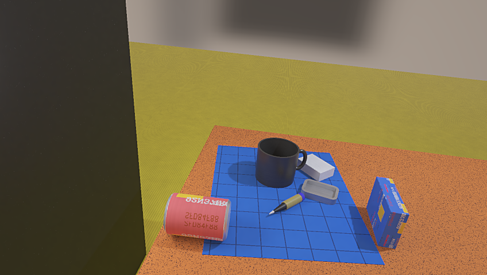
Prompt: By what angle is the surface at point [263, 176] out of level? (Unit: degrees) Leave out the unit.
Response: 88

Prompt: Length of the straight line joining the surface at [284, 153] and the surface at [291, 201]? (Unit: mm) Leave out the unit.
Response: 156

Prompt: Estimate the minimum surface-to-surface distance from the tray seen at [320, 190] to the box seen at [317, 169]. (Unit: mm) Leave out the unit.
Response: 21

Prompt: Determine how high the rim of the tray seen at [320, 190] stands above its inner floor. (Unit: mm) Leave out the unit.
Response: 9

